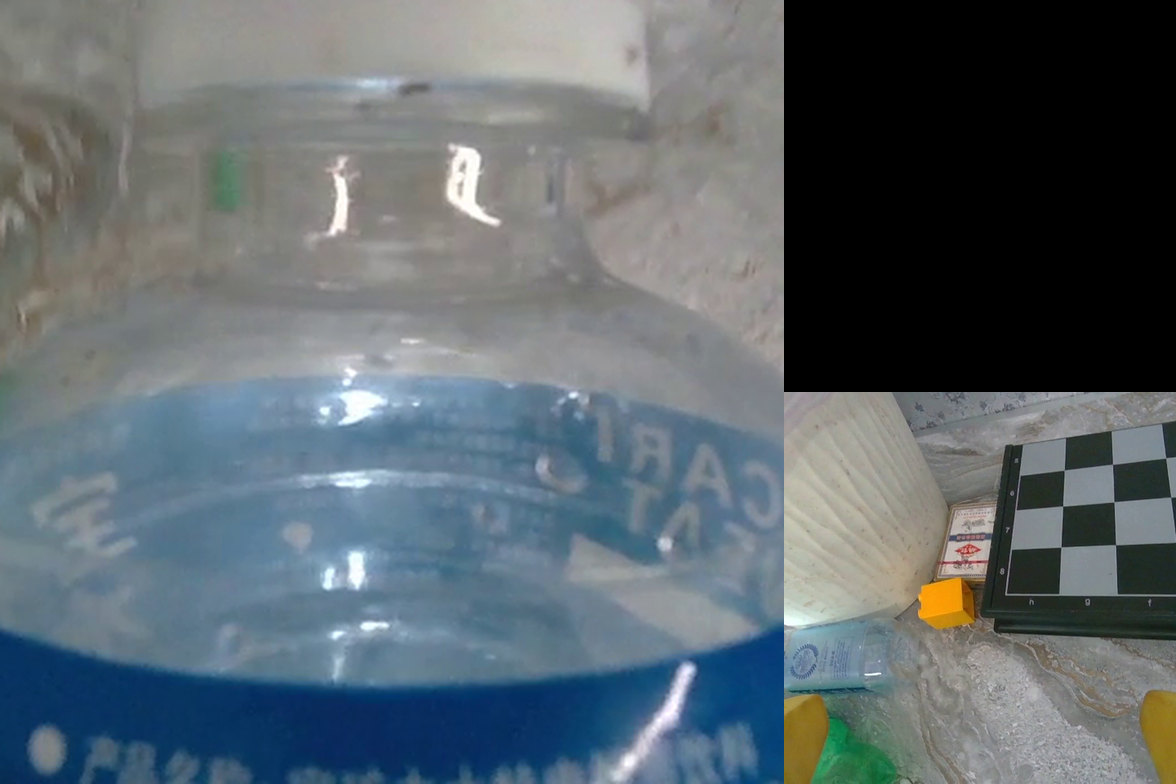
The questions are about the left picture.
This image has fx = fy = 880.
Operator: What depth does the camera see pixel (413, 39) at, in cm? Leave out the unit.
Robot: 9.0
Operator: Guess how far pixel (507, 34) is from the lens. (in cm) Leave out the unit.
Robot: 9.3
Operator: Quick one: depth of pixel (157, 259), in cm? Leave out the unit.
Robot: 22.2
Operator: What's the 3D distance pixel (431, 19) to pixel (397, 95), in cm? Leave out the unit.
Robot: 0.8
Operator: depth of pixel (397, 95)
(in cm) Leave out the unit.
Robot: 9.1
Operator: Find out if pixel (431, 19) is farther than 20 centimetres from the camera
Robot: Nope
